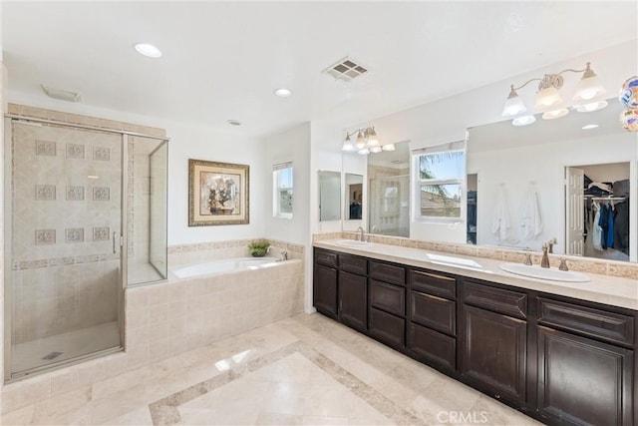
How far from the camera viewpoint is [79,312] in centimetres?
301

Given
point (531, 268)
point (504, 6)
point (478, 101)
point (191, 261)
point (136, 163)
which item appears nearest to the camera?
point (504, 6)

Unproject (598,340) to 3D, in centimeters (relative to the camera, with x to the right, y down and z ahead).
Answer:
(160, 73, 156)

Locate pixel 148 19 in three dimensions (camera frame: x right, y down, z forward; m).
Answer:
(-1.02, -1.15, 1.62)

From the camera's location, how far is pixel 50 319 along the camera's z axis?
2.86 meters

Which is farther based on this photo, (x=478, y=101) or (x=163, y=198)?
(x=163, y=198)

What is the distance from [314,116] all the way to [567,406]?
332 cm

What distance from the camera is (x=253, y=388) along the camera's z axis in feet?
6.95

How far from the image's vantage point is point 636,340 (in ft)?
4.75

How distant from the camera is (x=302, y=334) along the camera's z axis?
3006mm

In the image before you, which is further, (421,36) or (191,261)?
(191,261)

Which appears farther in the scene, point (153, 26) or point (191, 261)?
point (191, 261)

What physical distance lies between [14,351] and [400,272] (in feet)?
10.6

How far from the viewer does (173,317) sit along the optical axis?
262cm

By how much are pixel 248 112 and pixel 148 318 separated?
2387 millimetres

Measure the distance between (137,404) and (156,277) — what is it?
1.14 m

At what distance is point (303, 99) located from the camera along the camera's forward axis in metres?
2.82

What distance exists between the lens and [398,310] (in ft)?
8.48

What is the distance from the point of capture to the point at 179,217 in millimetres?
3711

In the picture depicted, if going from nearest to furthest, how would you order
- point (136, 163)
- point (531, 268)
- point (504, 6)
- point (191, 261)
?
point (504, 6) → point (531, 268) → point (136, 163) → point (191, 261)

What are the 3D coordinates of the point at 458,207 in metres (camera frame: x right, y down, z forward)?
(1.40, -0.06, 2.74)

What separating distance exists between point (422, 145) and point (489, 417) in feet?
8.08

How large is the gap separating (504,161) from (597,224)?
790 millimetres
